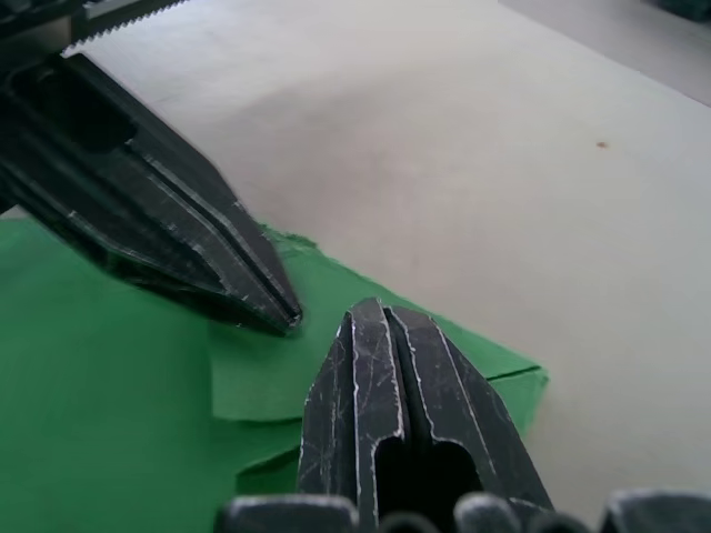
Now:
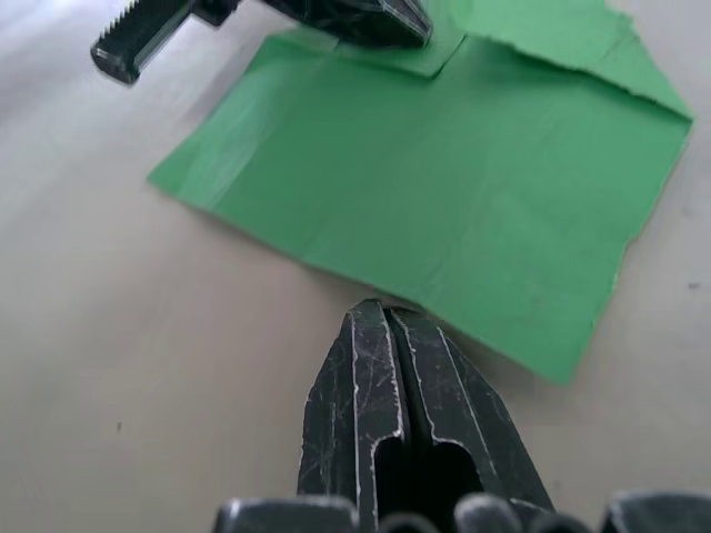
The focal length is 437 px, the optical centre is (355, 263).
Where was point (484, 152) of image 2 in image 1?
out of view
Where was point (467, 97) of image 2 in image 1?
hidden
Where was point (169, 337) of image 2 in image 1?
out of view
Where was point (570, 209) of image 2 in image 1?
out of view
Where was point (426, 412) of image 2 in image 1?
on the gripper
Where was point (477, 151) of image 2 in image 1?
out of view
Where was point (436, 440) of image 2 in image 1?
on the gripper
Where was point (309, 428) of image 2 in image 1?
on the gripper
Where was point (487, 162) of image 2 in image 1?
out of view
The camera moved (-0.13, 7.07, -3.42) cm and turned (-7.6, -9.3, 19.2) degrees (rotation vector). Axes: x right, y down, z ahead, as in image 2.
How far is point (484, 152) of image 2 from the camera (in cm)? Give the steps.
In image 1: out of view, so can't triangulate
Depth ~ 11.4 cm
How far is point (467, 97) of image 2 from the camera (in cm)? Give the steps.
In image 1: hidden, so can't triangulate
Depth ~ 12.7 cm
